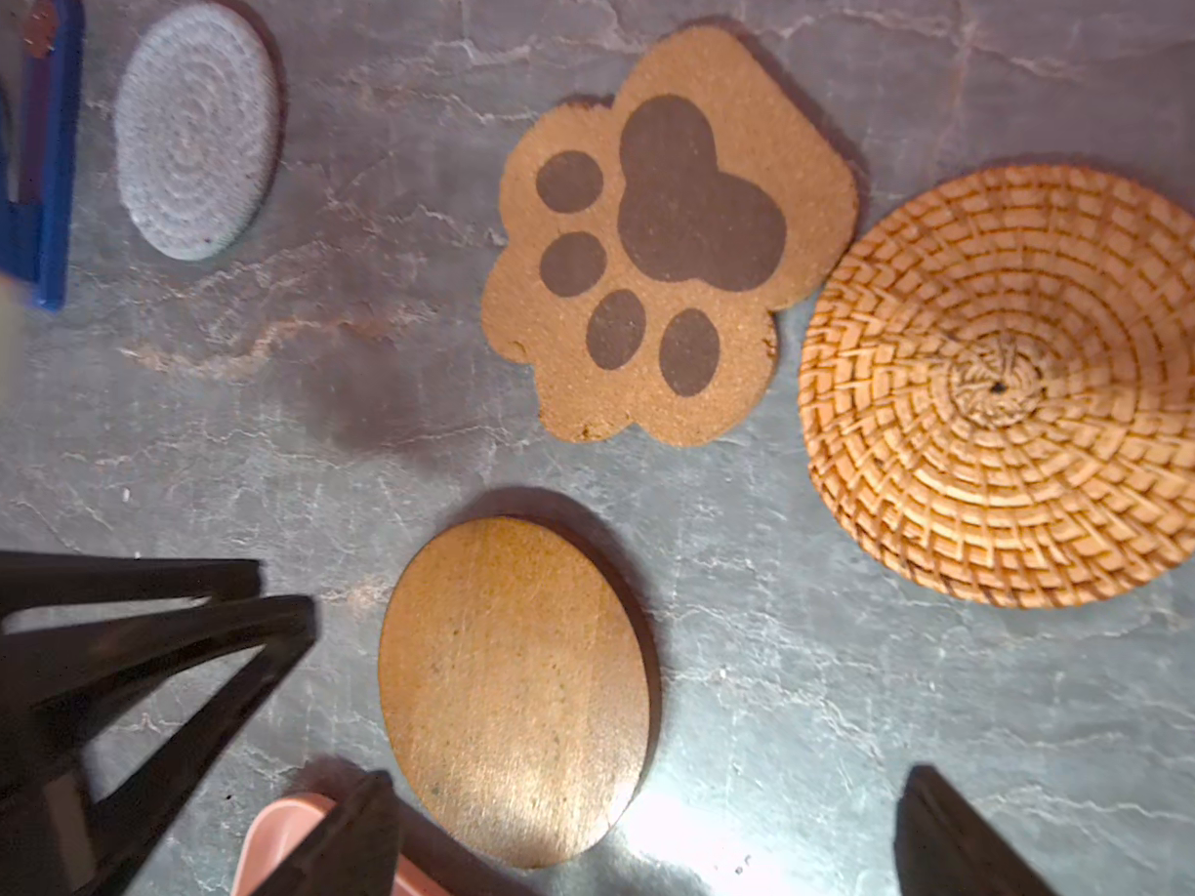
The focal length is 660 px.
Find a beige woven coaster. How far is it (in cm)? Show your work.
Position in the image: (1036, 367)
Edge pixels: (1036, 166), (1036, 606)
Size in the image = 606 - 166 = 440 px
Actual size ~ 10.5 cm
Depth = focal length * actual size / size in the image = 660 * 10.5 / 440 = 15.8 cm
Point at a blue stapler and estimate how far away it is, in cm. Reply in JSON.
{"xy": [8, 228], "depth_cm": 32.4}
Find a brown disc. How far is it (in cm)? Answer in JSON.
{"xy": [509, 664], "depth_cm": 22.4}
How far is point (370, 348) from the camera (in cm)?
26.2
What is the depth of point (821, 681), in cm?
19.4
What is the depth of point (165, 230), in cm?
30.1
